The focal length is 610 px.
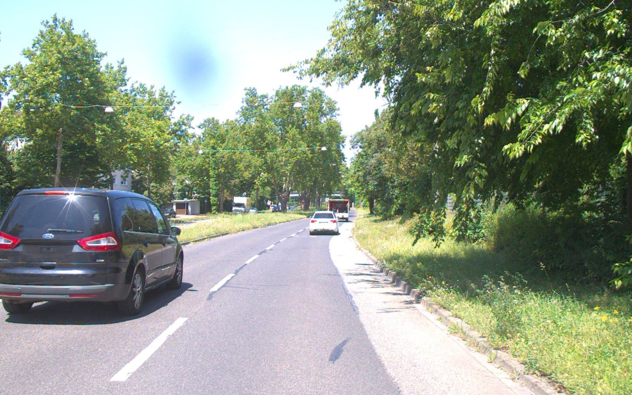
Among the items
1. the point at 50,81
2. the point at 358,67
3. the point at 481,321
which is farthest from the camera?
the point at 50,81

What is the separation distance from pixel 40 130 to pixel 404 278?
40.2m

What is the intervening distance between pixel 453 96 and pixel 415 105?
2415 mm

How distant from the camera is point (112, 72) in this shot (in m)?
54.1

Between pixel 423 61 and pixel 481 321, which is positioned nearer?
pixel 481 321

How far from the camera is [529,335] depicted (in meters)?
6.26

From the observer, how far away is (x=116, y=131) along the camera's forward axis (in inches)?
1800

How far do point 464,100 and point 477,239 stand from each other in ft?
40.7

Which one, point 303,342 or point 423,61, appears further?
point 423,61

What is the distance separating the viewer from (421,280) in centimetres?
1163

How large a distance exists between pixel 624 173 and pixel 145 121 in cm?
5207

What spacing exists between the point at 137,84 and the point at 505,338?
53.5m

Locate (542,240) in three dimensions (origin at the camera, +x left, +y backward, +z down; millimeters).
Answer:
(-4521, -12323, 812)

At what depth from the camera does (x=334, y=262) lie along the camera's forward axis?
60.7 ft

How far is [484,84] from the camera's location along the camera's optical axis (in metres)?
8.17

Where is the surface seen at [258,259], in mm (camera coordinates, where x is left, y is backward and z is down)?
(1824, -19568, 1881)

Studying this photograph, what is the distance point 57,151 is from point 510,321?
4278cm

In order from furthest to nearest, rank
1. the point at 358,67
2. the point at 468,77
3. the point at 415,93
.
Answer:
the point at 358,67
the point at 415,93
the point at 468,77

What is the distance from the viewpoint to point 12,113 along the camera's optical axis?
141 ft

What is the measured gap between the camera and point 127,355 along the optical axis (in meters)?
6.30

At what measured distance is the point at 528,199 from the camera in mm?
13424

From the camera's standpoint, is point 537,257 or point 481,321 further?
point 537,257

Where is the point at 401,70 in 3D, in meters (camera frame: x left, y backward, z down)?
(-1.73, -12.42, -2.44)
